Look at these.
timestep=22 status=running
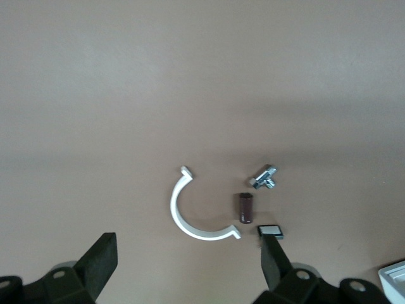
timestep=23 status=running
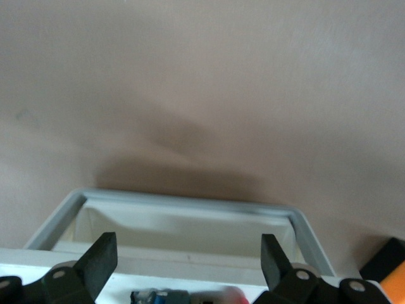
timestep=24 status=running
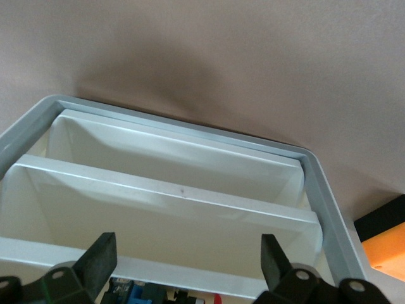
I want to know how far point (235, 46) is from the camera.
Estimated at 0.206 m.

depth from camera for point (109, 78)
0.237 m, roughly.

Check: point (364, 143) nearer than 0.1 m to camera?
no

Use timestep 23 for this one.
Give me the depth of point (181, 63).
Its depth is about 0.242 m.

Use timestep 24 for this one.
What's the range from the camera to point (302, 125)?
0.249 m, roughly.

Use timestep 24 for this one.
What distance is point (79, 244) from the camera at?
It's roughly 0.256 m from the lens.

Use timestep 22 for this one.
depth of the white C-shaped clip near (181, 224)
I'd say 0.536 m.

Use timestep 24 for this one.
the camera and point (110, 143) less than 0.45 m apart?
yes

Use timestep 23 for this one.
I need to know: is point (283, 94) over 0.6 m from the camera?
no

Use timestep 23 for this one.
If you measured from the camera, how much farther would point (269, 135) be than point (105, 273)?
Close to 0.135 m.

